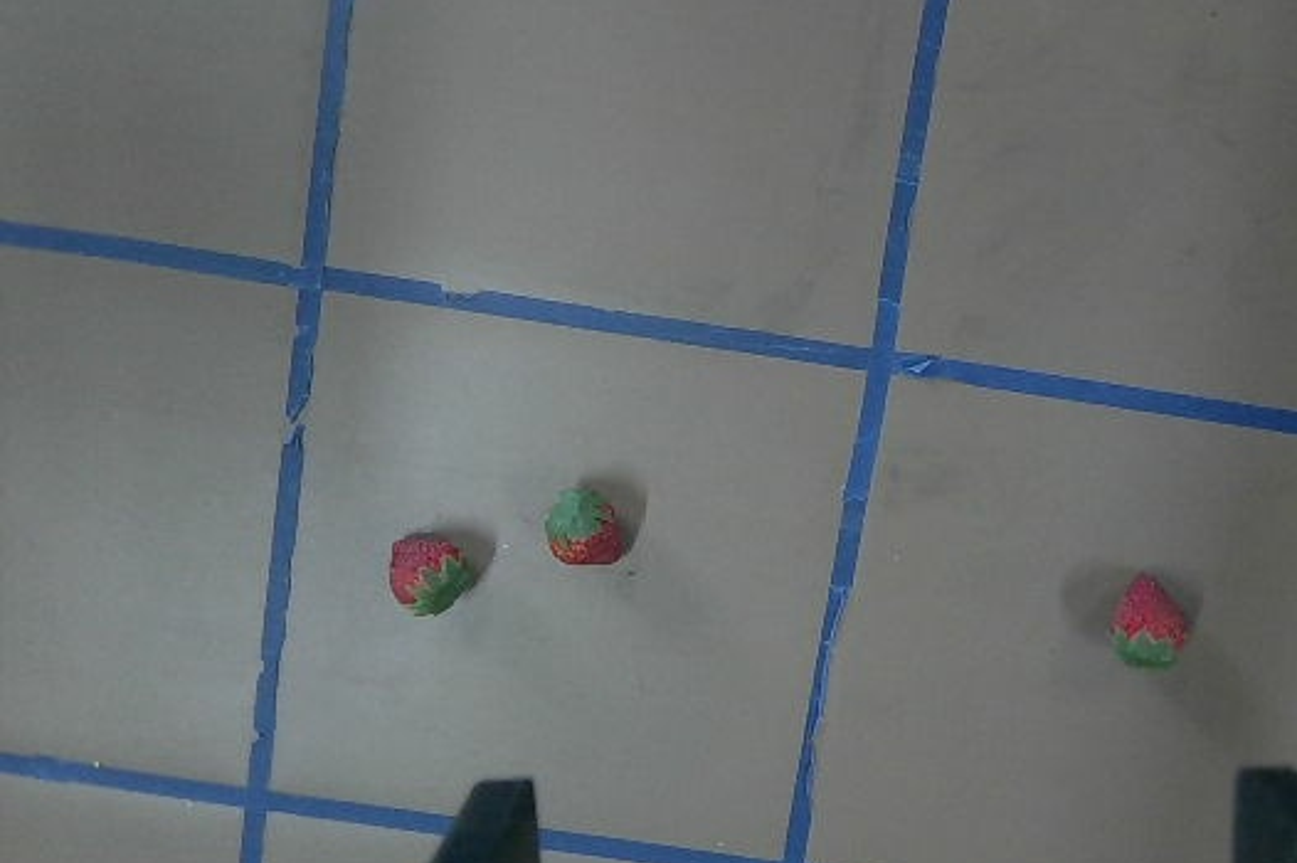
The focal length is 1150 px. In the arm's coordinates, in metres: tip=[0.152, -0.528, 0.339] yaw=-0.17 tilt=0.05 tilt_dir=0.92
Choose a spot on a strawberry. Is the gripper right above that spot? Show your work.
Strawberry: at (583, 531)
Going straight down, the gripper lands at: (812, 473)
Gap right in the picture ≈ -0.095 m
Gap up in the picture ≈ -0.017 m
Picture right, in the arm's axes = (cos(yaw), sin(yaw)) = (cos(-0.17), sin(-0.17)) = (0.986, -0.169)
Picture up, in the arm's axes = (-sin(yaw), cos(yaw)) = (0.169, 0.986)
Move = gap right × picture right + gap up × picture up = -0.095 × (0.986, -0.169) + (-0.017) × (0.169, 0.986) = (-0.097, -0.001) m
Goal = tip + move = (0.152, -0.528) + (-0.097, -0.001) = (0.055, -0.529) m
Distance to move = √((-0.097)² + (-0.001)²) = 0.097 m
Lined up (within 0.02 m)? 0.097 ≥ 0.02, so no
